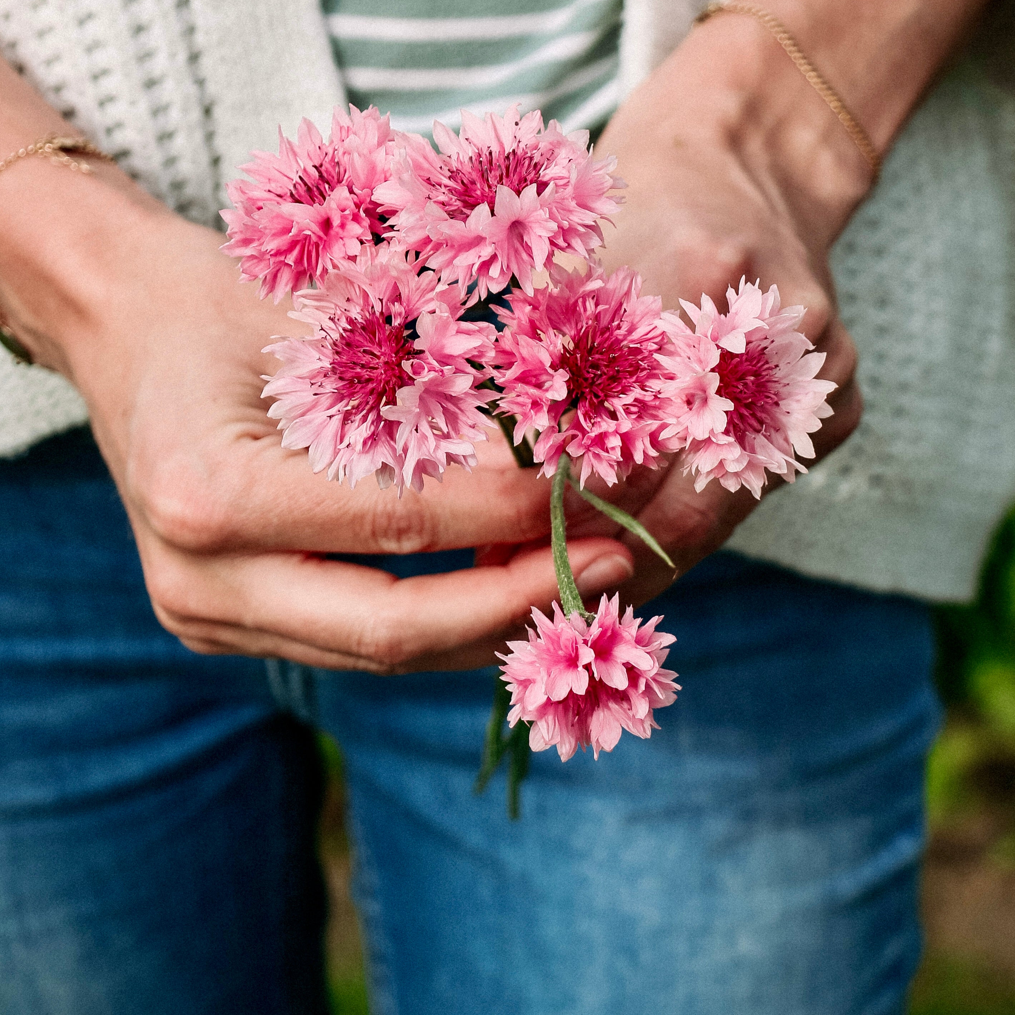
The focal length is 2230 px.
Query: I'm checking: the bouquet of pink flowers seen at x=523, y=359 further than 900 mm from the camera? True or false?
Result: False
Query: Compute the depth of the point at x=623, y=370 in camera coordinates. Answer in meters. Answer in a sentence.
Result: Looking through the camera, the point at x=623, y=370 is about 0.474 m away.
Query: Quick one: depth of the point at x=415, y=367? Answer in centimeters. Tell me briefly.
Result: The point at x=415, y=367 sits 46.3 cm from the camera.
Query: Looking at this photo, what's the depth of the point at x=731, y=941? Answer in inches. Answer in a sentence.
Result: From the lens, the point at x=731, y=941 is about 26.8 in away.
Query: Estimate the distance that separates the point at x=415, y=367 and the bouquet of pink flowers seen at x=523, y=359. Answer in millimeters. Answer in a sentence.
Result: Measured in 3D, the distance from the point at x=415, y=367 to the bouquet of pink flowers seen at x=523, y=359 is 24 mm.
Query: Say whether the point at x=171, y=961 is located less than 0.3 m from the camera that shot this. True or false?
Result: False
